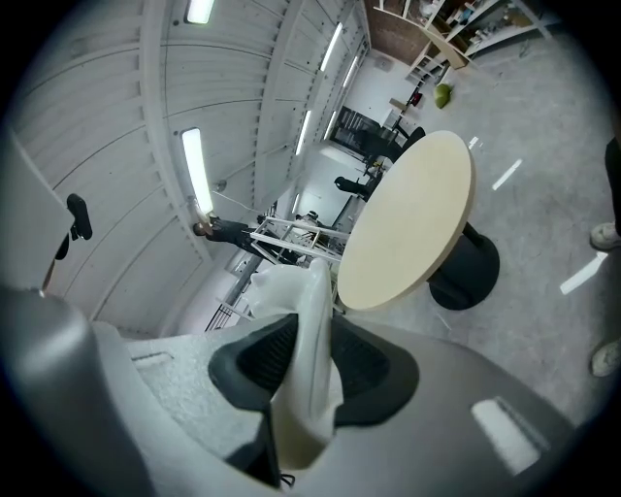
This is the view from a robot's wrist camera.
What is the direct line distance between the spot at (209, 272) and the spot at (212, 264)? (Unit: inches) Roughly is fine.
Around 9 inches, point to point.
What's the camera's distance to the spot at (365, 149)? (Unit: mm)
Depth: 1664 millimeters.
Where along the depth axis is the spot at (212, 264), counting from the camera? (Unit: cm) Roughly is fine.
The camera is 268 centimeters from the spot at (212, 264).
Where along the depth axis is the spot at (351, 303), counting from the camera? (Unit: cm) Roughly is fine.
Close to 57 centimeters.
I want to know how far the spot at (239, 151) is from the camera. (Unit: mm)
2115 millimeters.
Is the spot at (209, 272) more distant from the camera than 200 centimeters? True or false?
true
